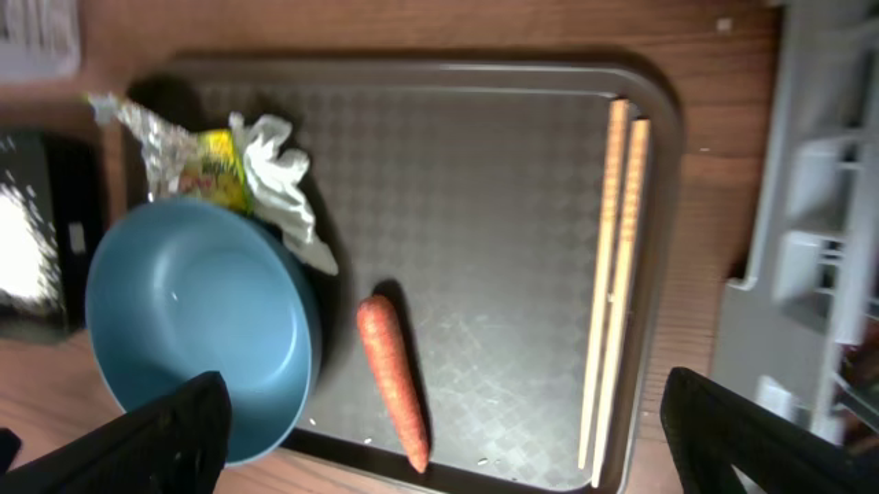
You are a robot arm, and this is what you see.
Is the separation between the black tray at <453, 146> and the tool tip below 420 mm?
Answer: Yes
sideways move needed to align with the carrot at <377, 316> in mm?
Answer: Left by 41 mm
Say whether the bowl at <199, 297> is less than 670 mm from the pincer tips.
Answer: Yes
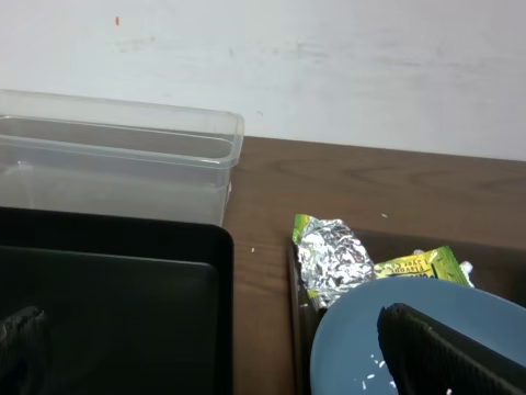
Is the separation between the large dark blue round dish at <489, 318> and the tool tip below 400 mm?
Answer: Yes
